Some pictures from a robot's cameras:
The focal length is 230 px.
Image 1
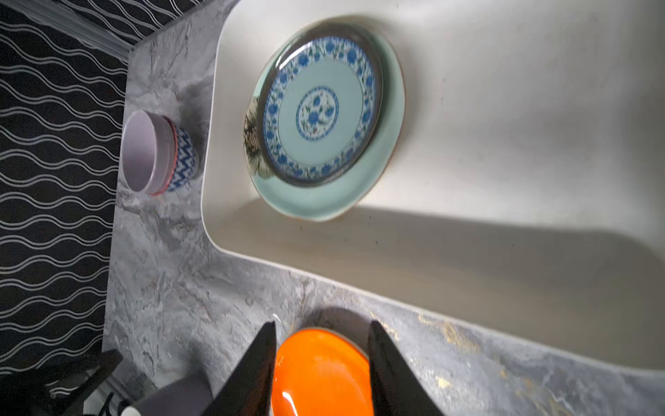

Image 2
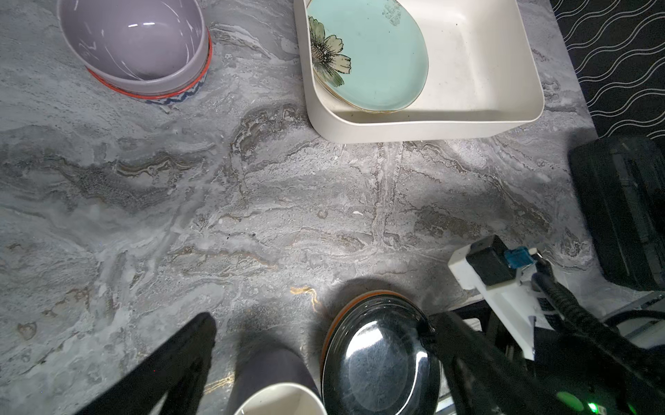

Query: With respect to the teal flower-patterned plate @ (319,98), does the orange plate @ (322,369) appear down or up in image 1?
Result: down
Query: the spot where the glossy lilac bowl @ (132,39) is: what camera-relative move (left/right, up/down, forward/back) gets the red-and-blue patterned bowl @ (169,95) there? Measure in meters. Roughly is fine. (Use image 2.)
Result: 0.05m left, then 0.06m up, then 0.02m forward
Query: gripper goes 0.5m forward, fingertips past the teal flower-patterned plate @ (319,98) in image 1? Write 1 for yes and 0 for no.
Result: 1
